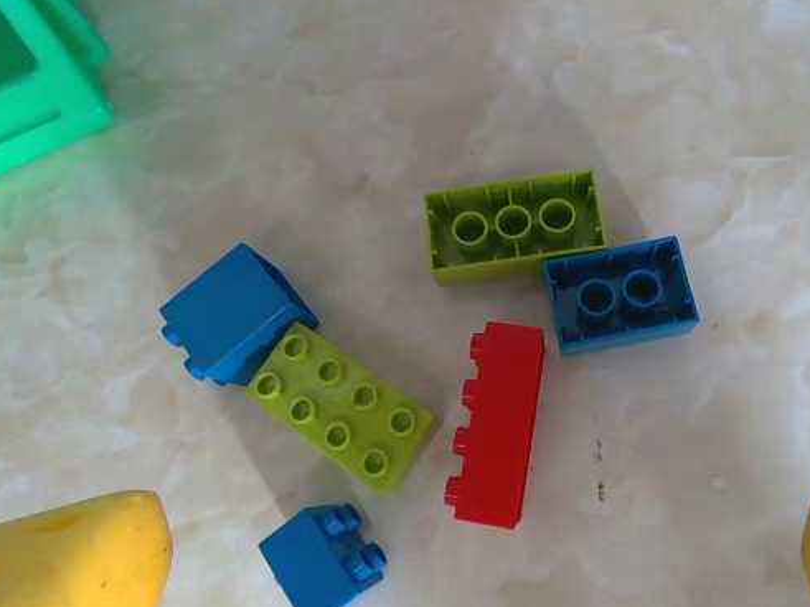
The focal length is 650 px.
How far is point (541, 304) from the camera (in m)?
0.249
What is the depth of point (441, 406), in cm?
24.2
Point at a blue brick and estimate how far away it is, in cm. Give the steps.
Pixel: (324, 566)
Opposite edges: (296, 516), (350, 599)
Apparent size = √((350 - 296)² + (599 - 516)²) = 99 px
Real size ≈ 3.0 cm
Distance from the camera = focal length · real size / apparent size = 650 · 3.0 / 99 = 19.7 cm
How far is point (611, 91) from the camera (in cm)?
27.2
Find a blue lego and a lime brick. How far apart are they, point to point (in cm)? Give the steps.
Blue lego: pixel (236, 310), depth ≈ 22.8 cm
Lime brick: pixel (339, 404), depth ≈ 22.6 cm
Offset in the image plane ≈ 4.9 cm
Depth offset = 22.8 - 22.6 = 0.2 cm
Total distance = √(offset in the image plane² + depth offset²) = √(4.9² + 0.2²) = 4.9 cm
